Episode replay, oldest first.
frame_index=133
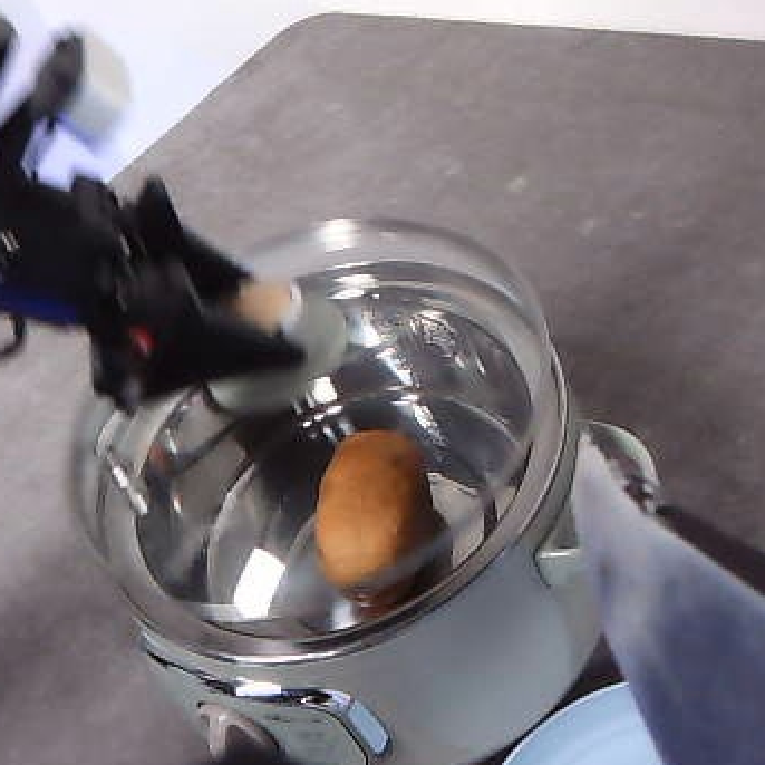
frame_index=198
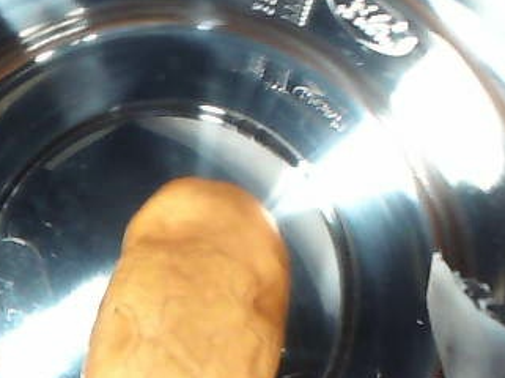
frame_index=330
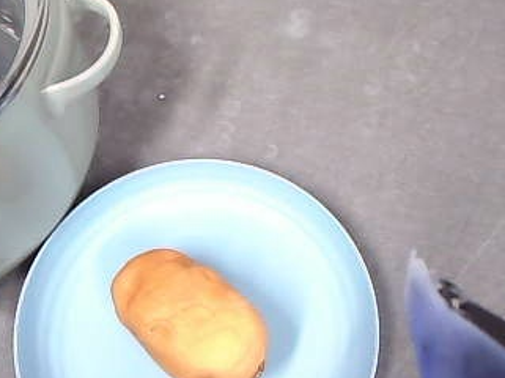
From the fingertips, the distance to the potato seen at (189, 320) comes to 22.7 centimeters.
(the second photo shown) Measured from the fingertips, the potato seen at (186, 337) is 5.0 centimeters away.
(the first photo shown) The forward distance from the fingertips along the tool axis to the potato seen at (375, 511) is 28.8 centimeters.
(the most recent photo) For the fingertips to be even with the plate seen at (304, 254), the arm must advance 25.3 centimeters.
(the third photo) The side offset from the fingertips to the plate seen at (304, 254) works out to 6.8 centimeters to the right.
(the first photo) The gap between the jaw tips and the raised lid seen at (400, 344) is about 43.0 centimeters.
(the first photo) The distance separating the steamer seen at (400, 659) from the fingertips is 30.1 centimeters.
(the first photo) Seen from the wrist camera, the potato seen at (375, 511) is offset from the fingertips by 6.6 centimeters to the right.
